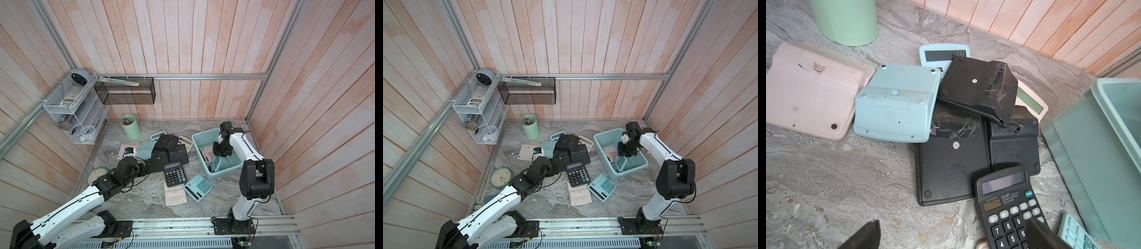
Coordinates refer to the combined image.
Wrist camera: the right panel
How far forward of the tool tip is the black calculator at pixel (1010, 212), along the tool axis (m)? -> 0.109 metres
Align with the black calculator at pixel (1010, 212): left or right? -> right
